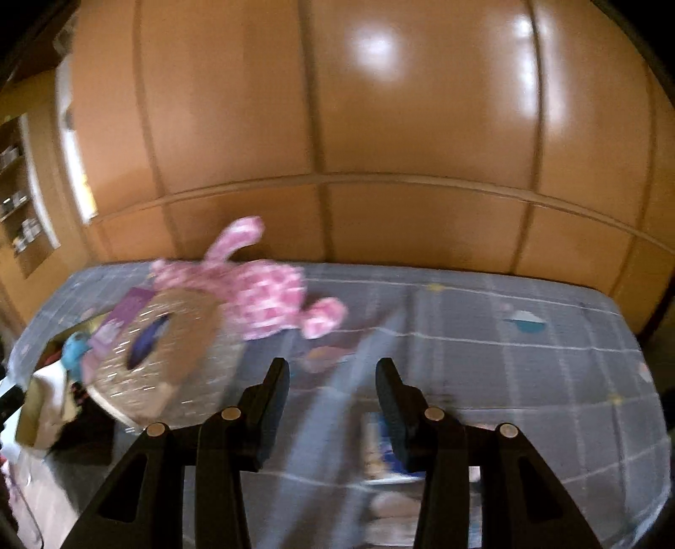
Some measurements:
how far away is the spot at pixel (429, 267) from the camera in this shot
482 millimeters
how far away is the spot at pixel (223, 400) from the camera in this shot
277 millimeters
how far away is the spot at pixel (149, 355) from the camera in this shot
201 millimeters
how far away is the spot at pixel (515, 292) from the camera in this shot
382 millimeters
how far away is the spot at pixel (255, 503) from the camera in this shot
184 millimeters
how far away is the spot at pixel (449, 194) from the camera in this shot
387 millimeters
